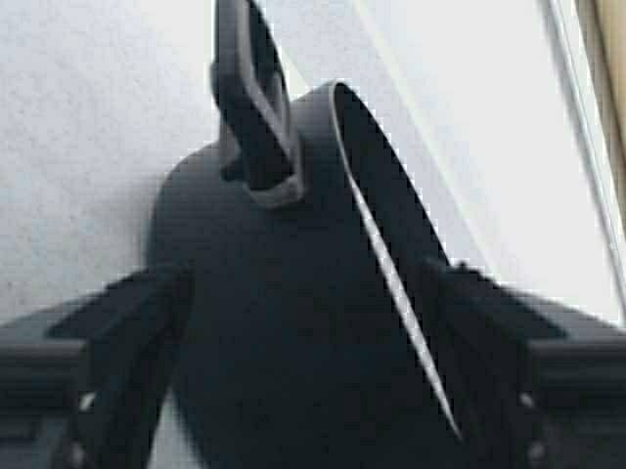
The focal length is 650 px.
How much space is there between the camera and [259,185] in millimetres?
223

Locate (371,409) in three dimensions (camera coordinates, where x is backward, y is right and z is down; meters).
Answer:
(-0.236, 0.019, 0.057)

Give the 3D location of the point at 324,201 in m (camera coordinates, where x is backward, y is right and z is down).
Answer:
(-0.239, 0.002, -0.019)

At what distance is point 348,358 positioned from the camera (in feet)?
0.765

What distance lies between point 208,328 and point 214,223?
4.2cm

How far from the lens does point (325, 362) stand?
234mm

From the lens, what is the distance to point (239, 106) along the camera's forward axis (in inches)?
7.34

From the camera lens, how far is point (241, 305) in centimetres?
24.2

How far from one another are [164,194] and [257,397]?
0.338 feet

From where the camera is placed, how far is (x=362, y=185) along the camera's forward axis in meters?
0.428

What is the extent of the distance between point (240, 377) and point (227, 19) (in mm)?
126

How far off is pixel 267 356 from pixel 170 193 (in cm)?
9.1

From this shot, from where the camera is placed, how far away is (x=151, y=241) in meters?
0.276

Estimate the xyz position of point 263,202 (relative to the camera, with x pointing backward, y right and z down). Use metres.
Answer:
(-0.240, -0.020, -0.019)

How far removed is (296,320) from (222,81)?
0.092 metres

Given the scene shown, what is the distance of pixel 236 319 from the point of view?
243mm

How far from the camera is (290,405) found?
0.239 meters

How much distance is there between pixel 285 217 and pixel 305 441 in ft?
0.274
